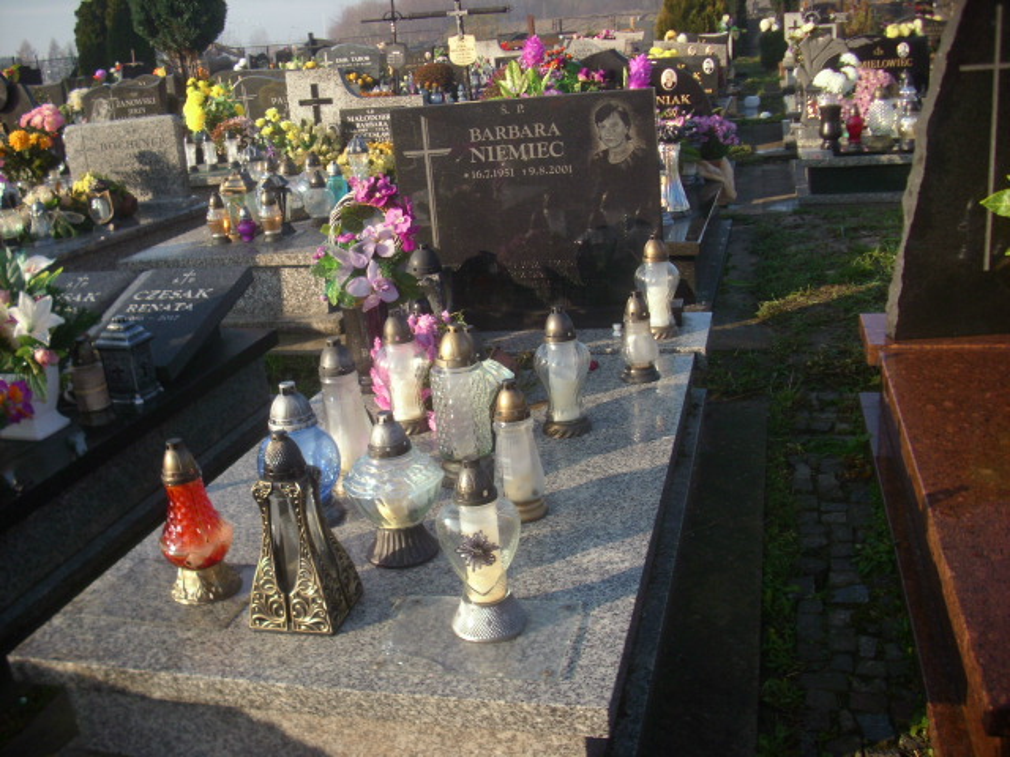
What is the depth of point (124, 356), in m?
3.051
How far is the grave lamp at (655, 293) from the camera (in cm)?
319.4
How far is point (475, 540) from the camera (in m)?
1.659
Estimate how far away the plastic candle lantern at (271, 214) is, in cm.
481.1
